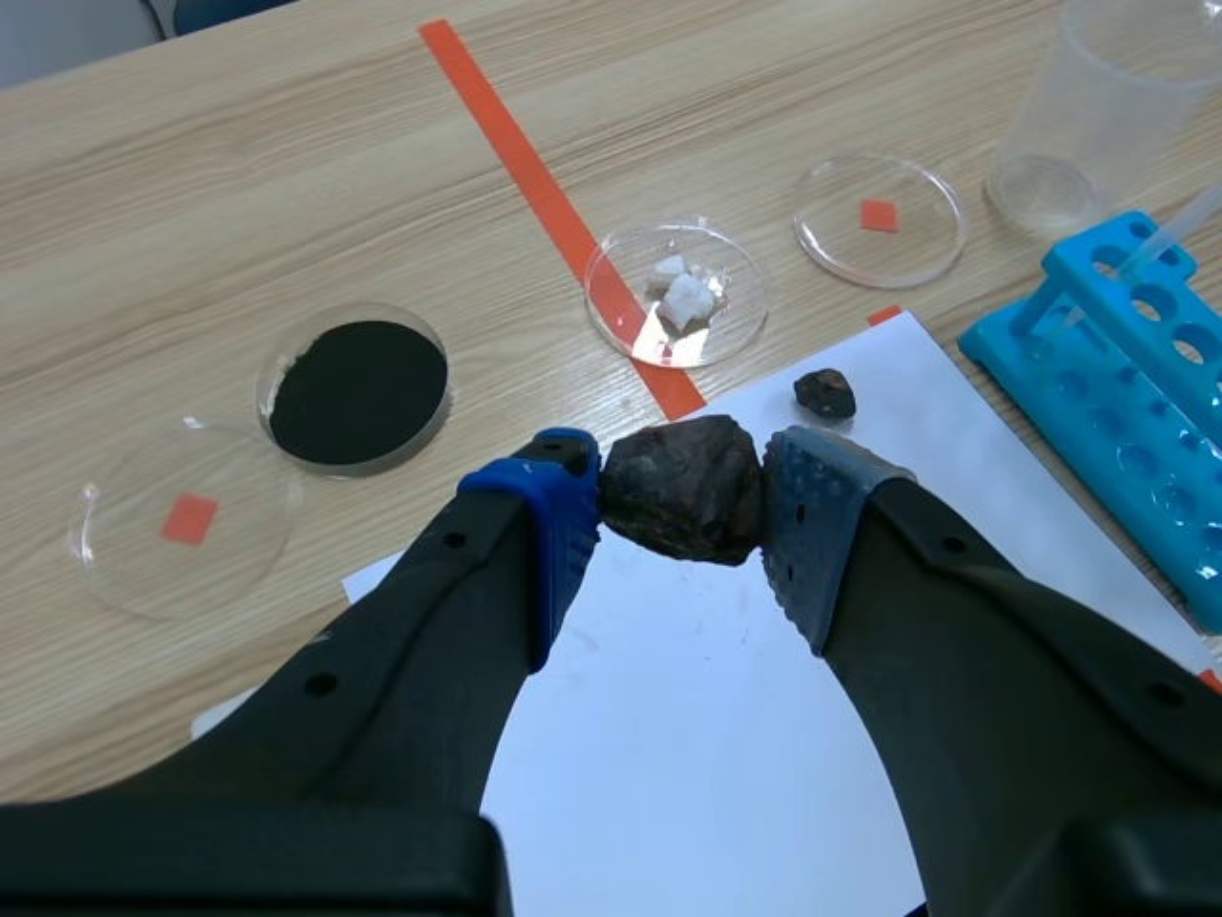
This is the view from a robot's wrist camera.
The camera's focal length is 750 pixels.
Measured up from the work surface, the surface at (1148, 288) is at 0.07 meters.
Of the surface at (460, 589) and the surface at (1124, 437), the surface at (1124, 437) is lower.
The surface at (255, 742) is 0.23 meters above the work surface.
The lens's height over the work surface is 0.30 meters.
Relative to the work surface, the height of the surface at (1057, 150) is 0.05 meters.
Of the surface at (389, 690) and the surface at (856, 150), the surface at (389, 690) is higher.
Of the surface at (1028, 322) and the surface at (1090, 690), the surface at (1090, 690) is higher.
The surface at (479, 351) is 0.00 meters above the work surface.
